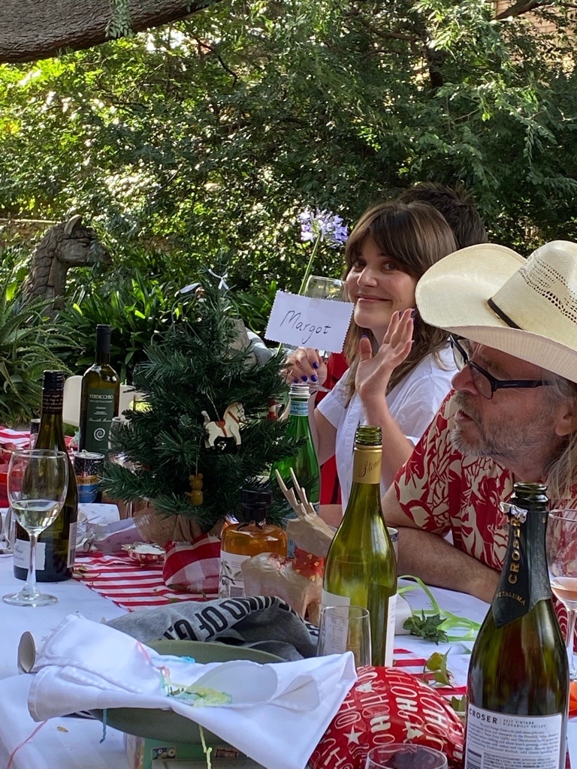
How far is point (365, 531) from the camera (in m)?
1.32
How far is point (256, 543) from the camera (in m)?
1.52
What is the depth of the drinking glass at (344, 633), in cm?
109.0
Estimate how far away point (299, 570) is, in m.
1.46
